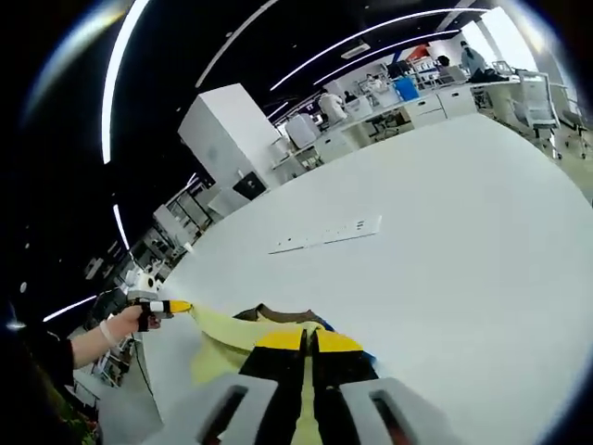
Tell me which of the flat white strip at [326, 235] and the white cabinet at [232, 124] sits nearer to the lens.
[A] the flat white strip
[B] the white cabinet
[A] the flat white strip
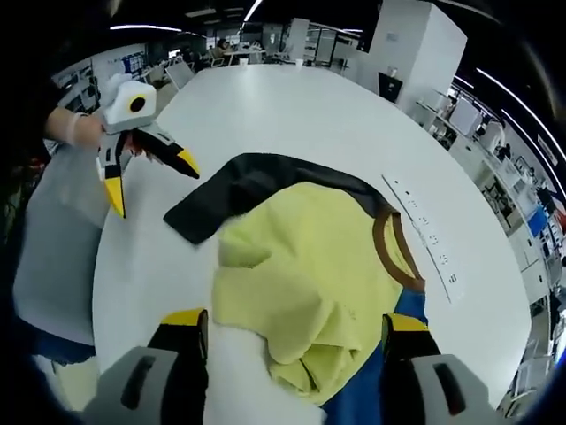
Tell me which of point [380, 168] and the yellow shirt at [318, 274] sits nearer to the lens.
[A] the yellow shirt at [318, 274]
[B] point [380, 168]
[A] the yellow shirt at [318, 274]
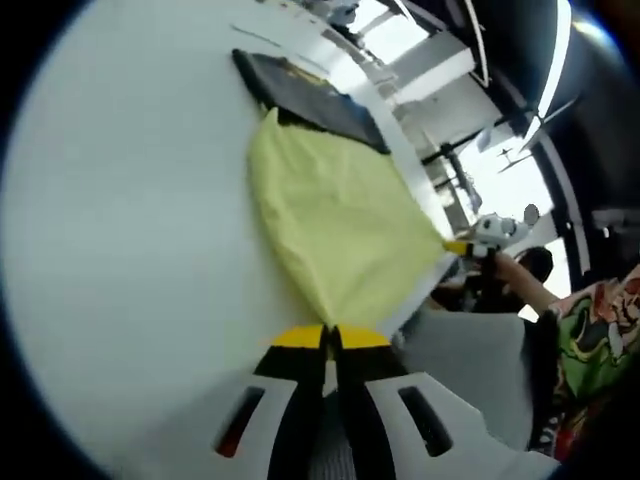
Tell me which of the yellow-green cloth at [335, 235] and point [264, 317] sits nearer to the lens.
[A] the yellow-green cloth at [335, 235]
[B] point [264, 317]
[B] point [264, 317]
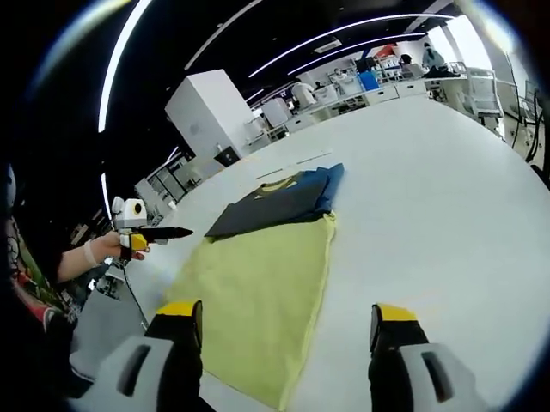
Tell me which of point [381, 77] and the yellow-green cloth template at [258, 287] sits nearer to the lens.
[A] point [381, 77]
[B] the yellow-green cloth template at [258, 287]
[B] the yellow-green cloth template at [258, 287]
